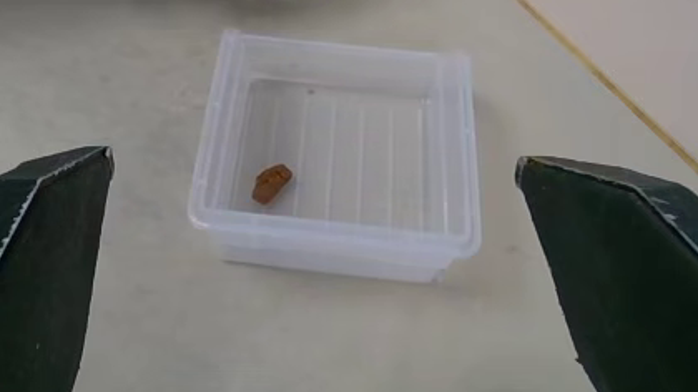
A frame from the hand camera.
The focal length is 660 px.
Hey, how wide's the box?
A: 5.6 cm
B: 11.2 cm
B
